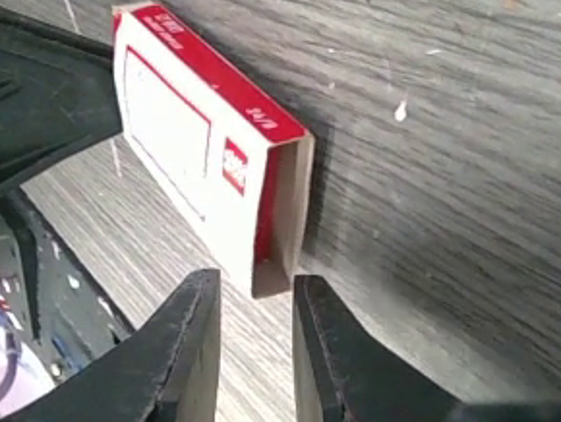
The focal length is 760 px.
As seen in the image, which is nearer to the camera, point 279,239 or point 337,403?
point 337,403

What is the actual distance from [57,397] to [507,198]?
0.229 ft

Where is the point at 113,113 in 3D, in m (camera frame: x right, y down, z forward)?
(-0.045, -0.026, 0.202)

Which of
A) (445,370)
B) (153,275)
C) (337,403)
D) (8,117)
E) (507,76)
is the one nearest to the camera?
(337,403)

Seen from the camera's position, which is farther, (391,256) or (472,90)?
(391,256)

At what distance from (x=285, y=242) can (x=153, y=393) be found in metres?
0.07

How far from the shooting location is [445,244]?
12.9 cm

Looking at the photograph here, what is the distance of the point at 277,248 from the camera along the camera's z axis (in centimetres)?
15.8

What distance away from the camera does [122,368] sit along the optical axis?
0.307ft

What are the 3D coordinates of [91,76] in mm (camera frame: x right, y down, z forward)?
(-49, -35, 195)

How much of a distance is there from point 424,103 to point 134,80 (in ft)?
0.28

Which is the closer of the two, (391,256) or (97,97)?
(391,256)

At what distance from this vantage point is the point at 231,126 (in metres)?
0.15

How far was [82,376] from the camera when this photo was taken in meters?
0.09

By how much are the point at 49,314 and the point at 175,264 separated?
0.18 meters

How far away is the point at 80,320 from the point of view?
34.7cm

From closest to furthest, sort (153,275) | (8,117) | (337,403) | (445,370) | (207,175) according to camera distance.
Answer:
(337,403), (445,370), (207,175), (8,117), (153,275)

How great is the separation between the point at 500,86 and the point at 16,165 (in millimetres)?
133

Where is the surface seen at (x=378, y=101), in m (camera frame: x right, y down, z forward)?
(0.017, -0.019, 0.133)

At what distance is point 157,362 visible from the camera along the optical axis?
0.10m

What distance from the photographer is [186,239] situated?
0.22m

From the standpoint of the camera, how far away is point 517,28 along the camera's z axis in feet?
0.34

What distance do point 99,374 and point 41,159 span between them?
0.386ft
